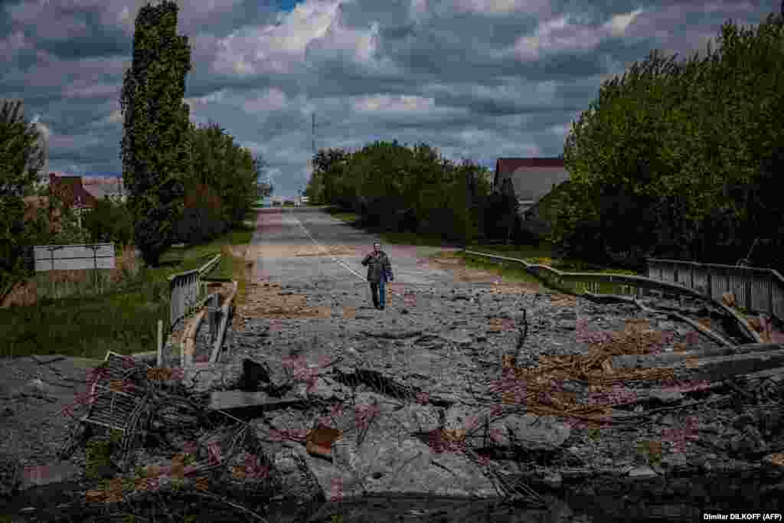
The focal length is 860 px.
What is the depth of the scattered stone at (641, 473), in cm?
875.0
